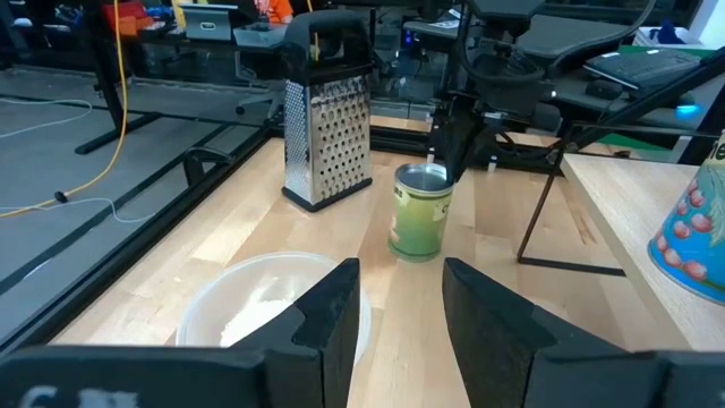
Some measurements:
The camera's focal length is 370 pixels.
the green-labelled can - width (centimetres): 5.8
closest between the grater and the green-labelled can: green-labelled can
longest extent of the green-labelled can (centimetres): 11.0
